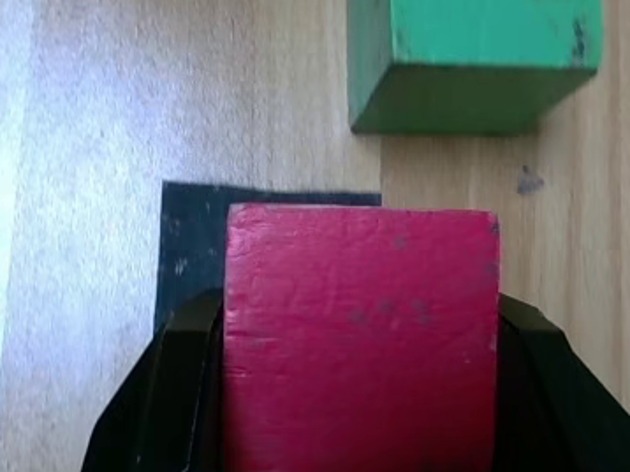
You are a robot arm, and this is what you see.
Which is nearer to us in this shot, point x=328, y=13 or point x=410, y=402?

point x=410, y=402

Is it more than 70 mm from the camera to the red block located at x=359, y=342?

Yep.

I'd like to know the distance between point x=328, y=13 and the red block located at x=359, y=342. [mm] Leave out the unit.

92

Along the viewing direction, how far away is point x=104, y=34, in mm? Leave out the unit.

159

